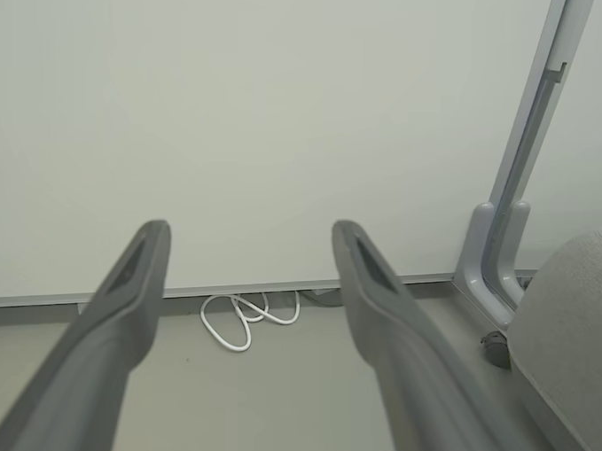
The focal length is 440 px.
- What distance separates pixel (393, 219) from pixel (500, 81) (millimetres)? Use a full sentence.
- The distance separating pixel (393, 219) and pixel (500, 81) is roughly 292 mm.
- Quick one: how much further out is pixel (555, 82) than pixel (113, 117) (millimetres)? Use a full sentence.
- From the viewpoint, pixel (555, 82) is farther than pixel (113, 117) by approximately 143 mm.
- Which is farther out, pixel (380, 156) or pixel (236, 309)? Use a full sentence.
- Of pixel (380, 156) and pixel (236, 309), the more remote from the camera is pixel (236, 309).
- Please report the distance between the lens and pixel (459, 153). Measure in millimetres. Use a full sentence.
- Pixel (459, 153) lies at roughly 778 mm from the camera.
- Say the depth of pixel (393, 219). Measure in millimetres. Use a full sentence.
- Looking through the camera, pixel (393, 219) is about 817 mm away.
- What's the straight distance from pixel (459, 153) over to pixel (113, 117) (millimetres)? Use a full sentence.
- Between pixel (459, 153) and pixel (113, 117), the distance is 581 mm.
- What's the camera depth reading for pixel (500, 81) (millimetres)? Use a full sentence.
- The z-distance from the camera to pixel (500, 81) is 726 mm.
